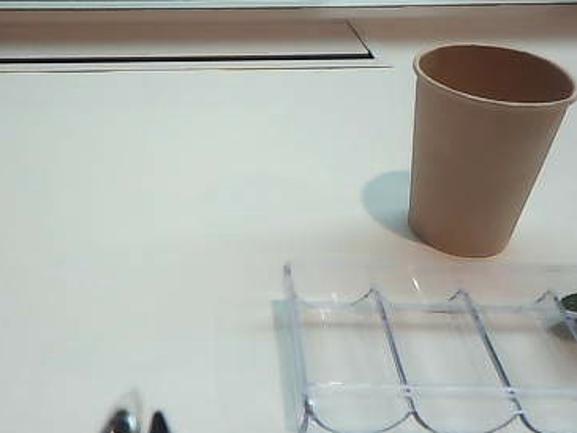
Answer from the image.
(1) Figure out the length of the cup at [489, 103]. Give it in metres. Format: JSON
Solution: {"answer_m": 0.109}
